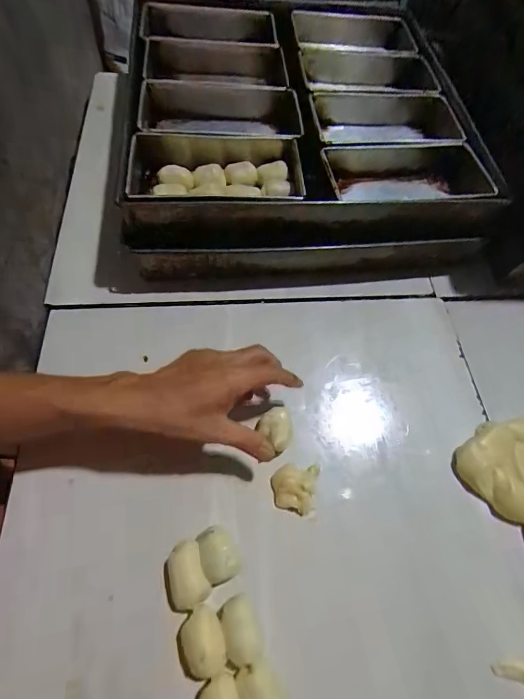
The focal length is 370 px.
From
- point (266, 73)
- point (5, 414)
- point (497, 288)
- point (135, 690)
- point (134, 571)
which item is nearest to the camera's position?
point (5, 414)

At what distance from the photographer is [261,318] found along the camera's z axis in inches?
19.03

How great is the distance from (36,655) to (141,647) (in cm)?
8.9

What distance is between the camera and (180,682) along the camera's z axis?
13.80 inches

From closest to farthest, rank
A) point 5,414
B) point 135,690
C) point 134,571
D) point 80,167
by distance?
point 5,414 → point 135,690 → point 134,571 → point 80,167

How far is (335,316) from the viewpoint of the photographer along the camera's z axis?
48.9cm

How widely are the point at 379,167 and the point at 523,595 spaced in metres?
0.510

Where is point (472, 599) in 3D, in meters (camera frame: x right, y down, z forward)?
(0.204, 0.241, 0.371)

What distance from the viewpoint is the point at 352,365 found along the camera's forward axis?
516 millimetres

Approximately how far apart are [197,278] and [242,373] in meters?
0.190

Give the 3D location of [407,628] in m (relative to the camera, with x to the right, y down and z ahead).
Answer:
(0.141, 0.269, 0.374)

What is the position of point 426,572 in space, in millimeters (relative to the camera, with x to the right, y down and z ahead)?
(170, 229, 394)

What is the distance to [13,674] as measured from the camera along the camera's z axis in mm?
335

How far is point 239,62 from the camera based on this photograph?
1.803 ft

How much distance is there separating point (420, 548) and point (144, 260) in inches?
17.70

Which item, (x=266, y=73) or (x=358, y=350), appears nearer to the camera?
(x=358, y=350)

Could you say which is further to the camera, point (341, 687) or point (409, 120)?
point (409, 120)

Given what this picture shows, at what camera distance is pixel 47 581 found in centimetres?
37.1

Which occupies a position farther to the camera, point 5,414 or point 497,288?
point 497,288

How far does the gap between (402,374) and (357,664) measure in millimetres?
316

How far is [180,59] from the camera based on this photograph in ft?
1.768

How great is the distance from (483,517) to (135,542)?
36.4 centimetres

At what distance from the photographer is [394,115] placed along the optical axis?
533 millimetres
